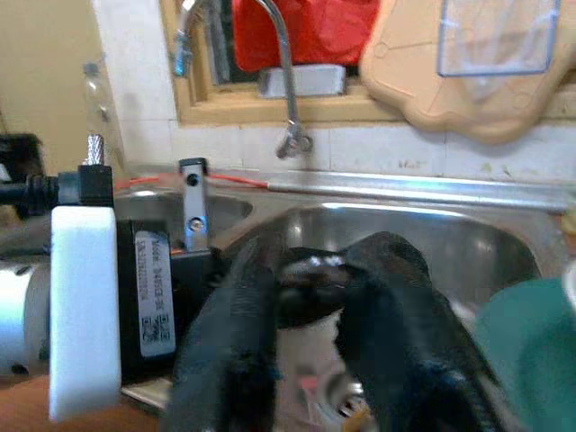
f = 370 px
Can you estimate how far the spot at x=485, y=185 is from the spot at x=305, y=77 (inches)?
I'd say 14.1 inches.
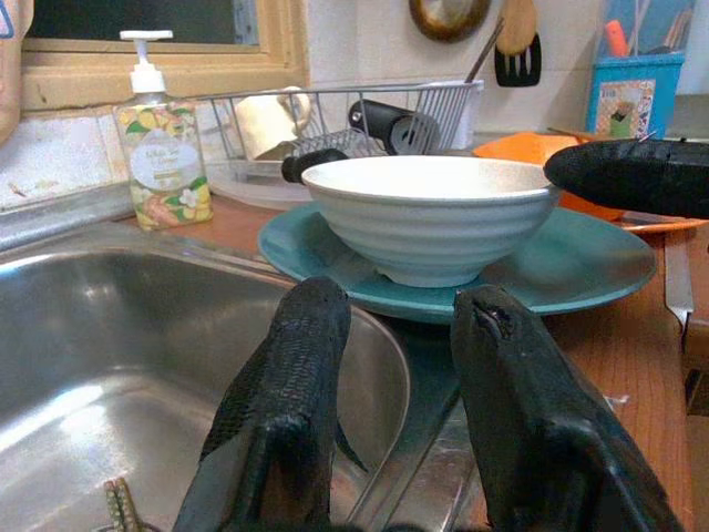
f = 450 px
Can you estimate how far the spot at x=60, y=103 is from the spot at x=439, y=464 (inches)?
I'd say 20.8 inches.
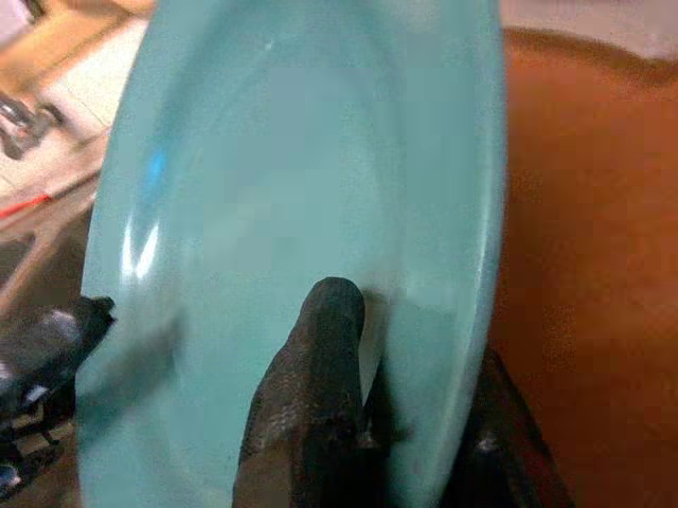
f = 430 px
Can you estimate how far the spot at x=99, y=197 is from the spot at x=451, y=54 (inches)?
I'd say 8.0 inches.
